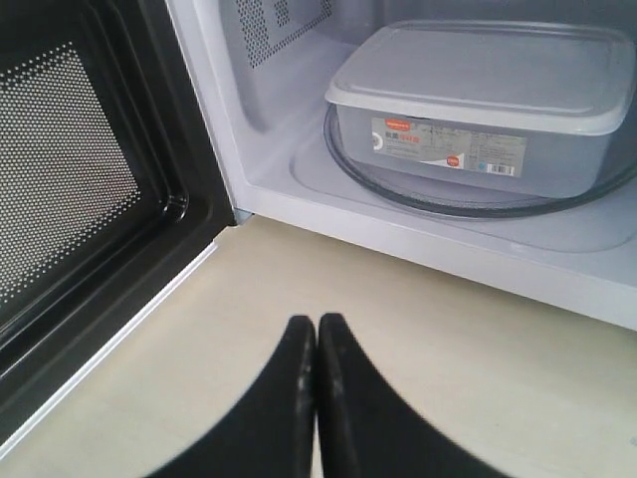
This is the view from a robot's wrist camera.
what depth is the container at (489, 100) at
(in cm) 30.0 cm
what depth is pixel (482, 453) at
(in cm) 25.6 cm
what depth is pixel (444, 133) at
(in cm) 31.2 cm
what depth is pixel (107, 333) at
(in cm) 33.5 cm
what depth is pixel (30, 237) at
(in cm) 28.8 cm
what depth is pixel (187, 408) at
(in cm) 30.1 cm
